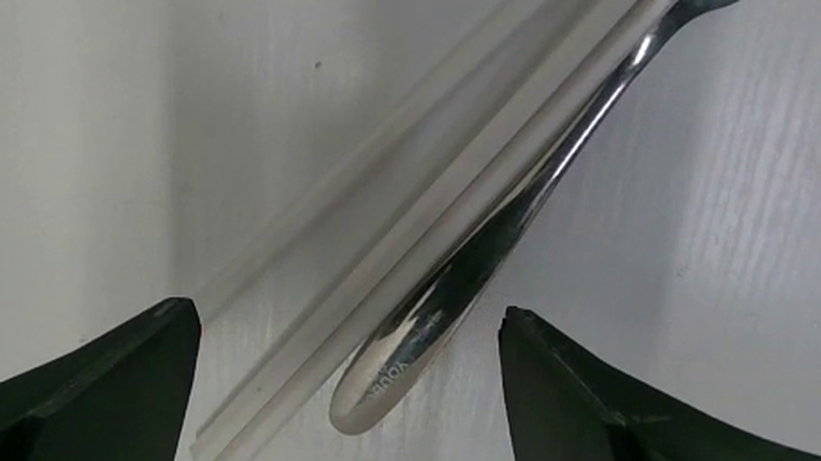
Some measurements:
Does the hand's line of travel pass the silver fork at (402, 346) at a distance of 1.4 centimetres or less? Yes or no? No.
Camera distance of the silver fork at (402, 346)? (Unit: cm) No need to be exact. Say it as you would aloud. Eighteen centimetres.
